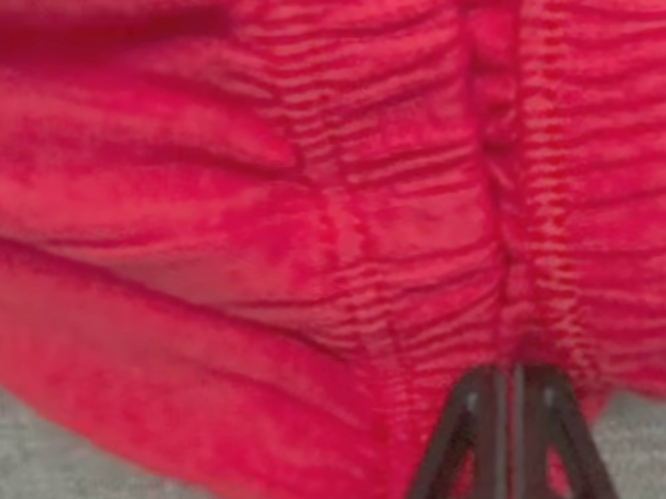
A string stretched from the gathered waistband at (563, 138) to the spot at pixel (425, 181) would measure 0.016 metres.
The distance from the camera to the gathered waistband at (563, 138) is 0.087 metres.
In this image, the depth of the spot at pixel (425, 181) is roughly 0.093 metres.
